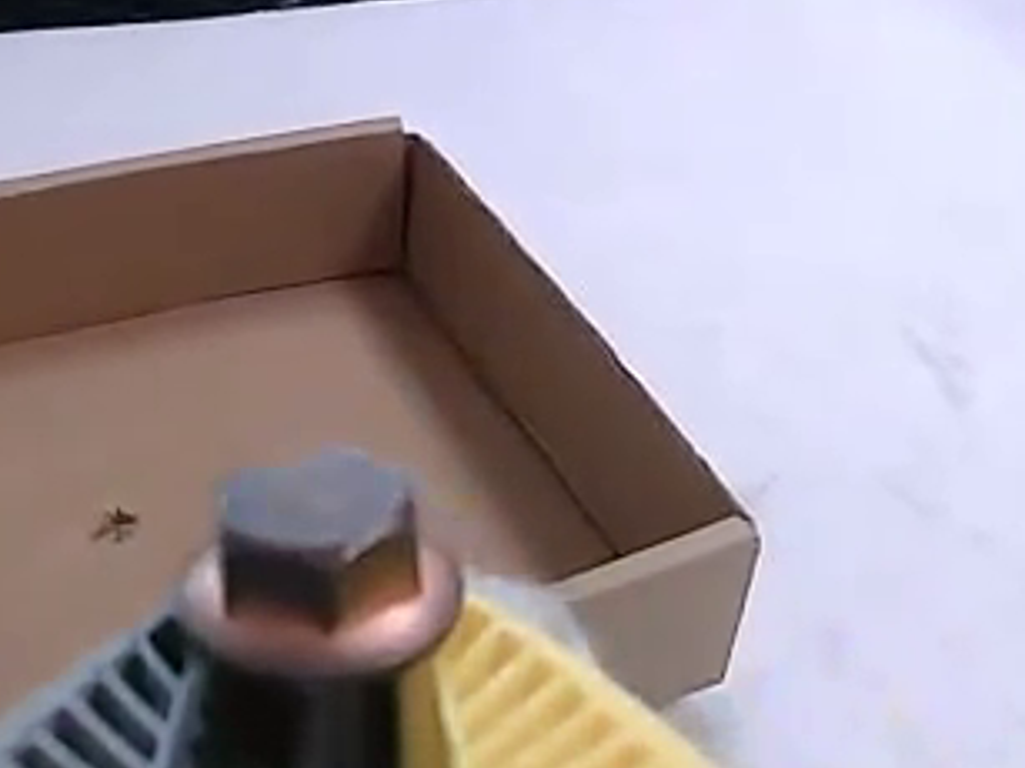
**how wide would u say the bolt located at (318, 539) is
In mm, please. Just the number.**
14

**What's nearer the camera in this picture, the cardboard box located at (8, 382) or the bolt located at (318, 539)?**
bolt

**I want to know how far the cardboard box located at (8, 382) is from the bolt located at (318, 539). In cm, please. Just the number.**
25.1

